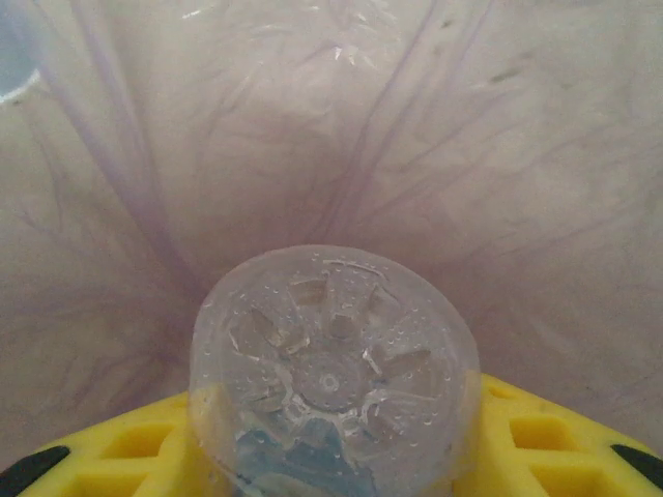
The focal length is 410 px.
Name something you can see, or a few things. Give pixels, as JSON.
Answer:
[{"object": "clear bottle", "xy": [332, 378]}]

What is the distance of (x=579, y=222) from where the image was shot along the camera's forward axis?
13.3cm

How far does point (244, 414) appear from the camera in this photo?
6.5 centimetres

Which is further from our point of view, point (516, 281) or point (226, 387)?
point (516, 281)

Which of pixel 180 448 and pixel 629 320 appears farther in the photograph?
pixel 629 320

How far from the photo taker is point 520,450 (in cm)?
6.1

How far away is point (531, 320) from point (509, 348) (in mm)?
25

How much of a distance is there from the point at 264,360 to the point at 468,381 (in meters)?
0.04

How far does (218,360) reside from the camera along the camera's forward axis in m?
0.07

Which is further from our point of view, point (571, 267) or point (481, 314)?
point (481, 314)

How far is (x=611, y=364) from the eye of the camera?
15.0cm

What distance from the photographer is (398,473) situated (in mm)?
62

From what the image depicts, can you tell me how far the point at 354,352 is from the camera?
2.86 inches

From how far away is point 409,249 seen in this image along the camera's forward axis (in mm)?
180

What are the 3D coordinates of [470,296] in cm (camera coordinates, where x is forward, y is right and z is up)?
(18.3, 6.2, -2.2)

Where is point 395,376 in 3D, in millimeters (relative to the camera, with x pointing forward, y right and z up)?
(72, 11, -23)

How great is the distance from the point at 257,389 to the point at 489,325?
0.15 metres
